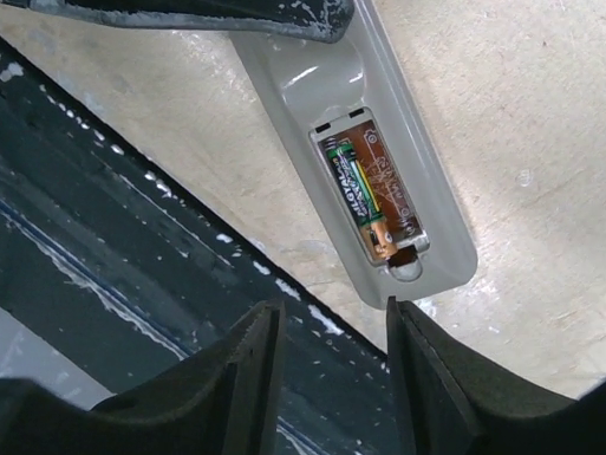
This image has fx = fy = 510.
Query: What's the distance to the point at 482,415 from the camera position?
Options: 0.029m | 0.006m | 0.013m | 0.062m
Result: 0.062m
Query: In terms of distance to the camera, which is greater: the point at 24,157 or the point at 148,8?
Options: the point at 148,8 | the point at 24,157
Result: the point at 24,157
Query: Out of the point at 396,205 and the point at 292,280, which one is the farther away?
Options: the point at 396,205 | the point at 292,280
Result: the point at 292,280
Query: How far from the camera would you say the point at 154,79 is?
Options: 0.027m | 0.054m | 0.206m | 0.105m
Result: 0.206m
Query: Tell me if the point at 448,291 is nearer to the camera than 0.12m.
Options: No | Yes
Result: No
